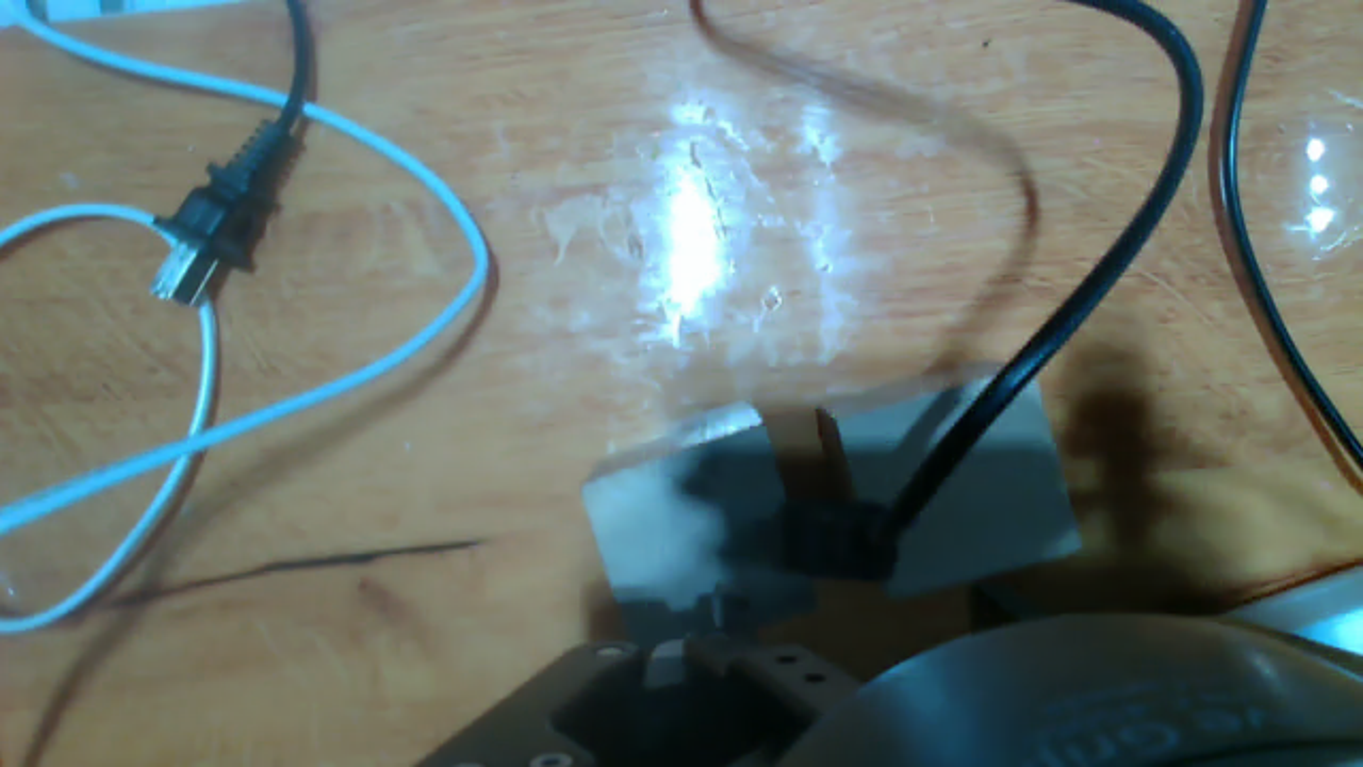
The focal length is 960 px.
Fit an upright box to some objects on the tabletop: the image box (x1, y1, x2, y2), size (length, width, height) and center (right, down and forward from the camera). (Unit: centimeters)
- black power plug: [151, 121, 298, 307]; [5.6, 2.0, 2.3]; [-13.0, -4.9, 27.9] cm

